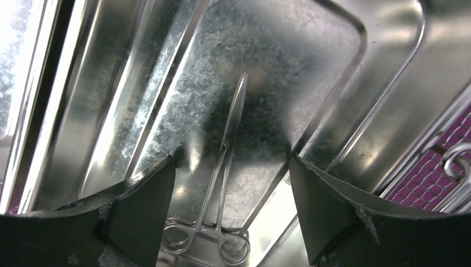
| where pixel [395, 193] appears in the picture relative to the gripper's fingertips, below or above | below |
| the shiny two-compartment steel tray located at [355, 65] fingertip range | 9.3 centimeters |
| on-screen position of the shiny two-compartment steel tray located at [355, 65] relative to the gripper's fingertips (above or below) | above |
